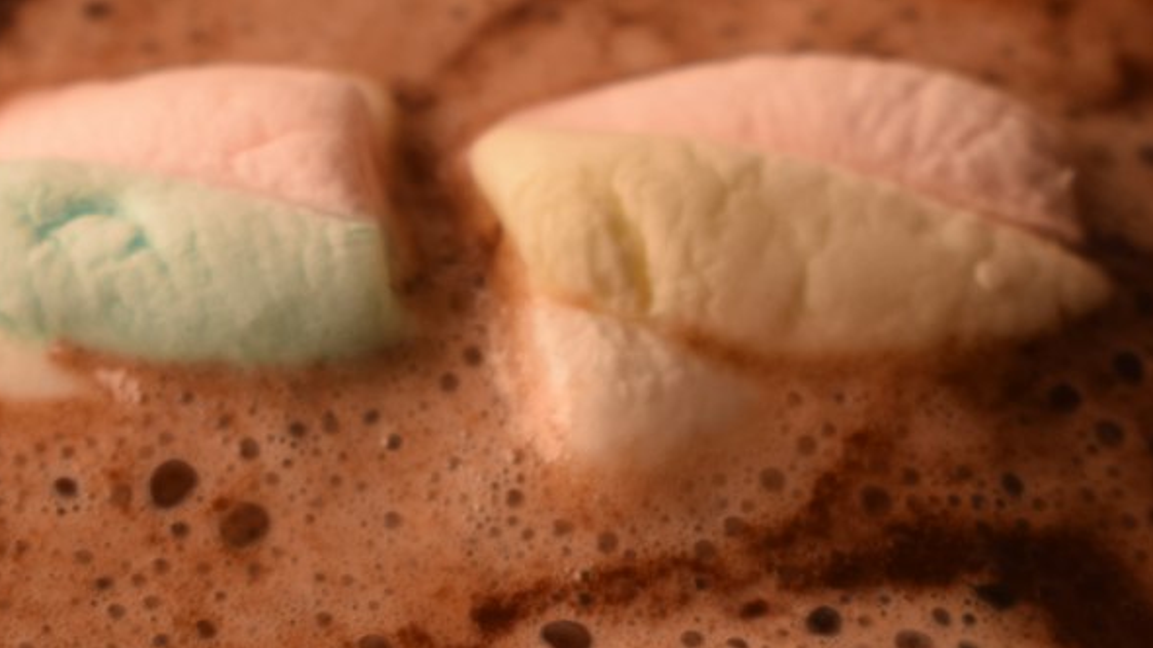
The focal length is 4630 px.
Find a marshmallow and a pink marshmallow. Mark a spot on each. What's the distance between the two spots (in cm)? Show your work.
Marshmallow: pixel (763, 244), depth ≈ 16.6 cm
Pink marshmallow: pixel (857, 127), depth ≈ 17.1 cm
Offset across the image ≈ 0.6 cm
Depth offset = 17.1 − 16.6 = 0.5 cm
Straight-line distance = √(offset across the image² + depth offset²) = √(0.6² + 0.5²) = 0.8 cm
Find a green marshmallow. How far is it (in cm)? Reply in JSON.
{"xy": [155, 268], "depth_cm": 16.8}
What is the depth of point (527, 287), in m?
0.168
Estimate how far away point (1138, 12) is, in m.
0.183
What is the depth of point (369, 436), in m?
0.168
